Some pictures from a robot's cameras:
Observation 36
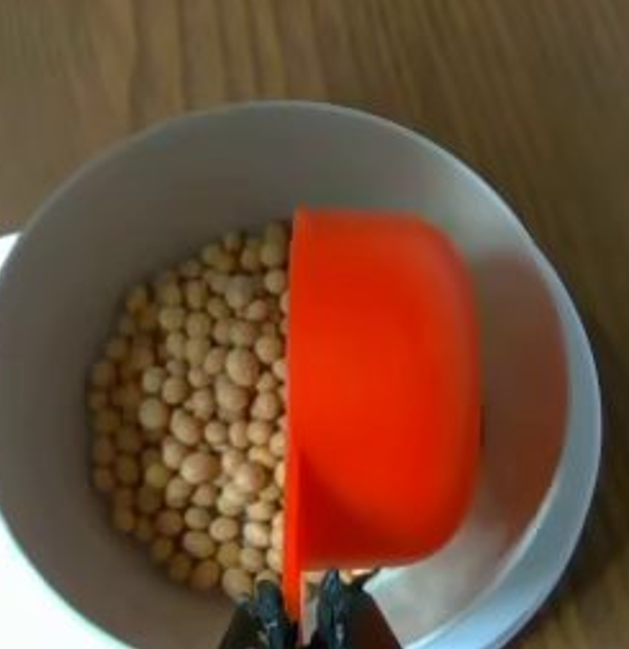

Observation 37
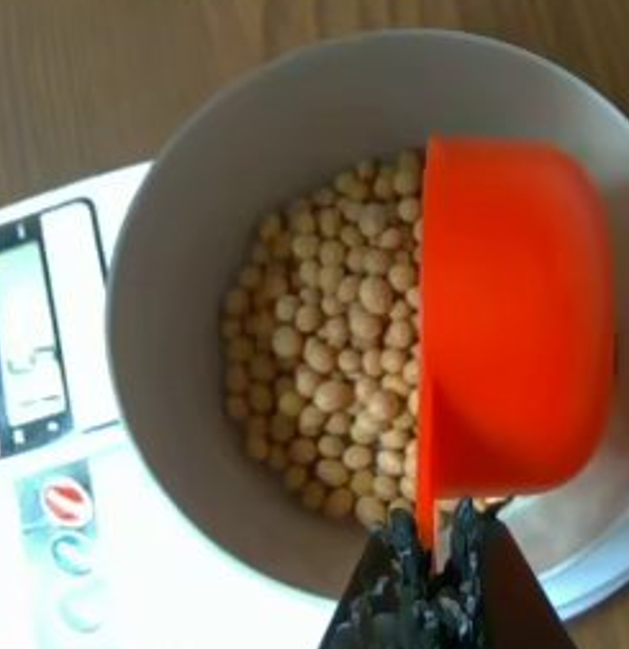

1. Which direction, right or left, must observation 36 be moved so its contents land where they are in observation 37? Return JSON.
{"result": "right"}
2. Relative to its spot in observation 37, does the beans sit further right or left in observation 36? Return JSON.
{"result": "left"}
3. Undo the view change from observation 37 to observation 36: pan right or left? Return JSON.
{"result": "left"}
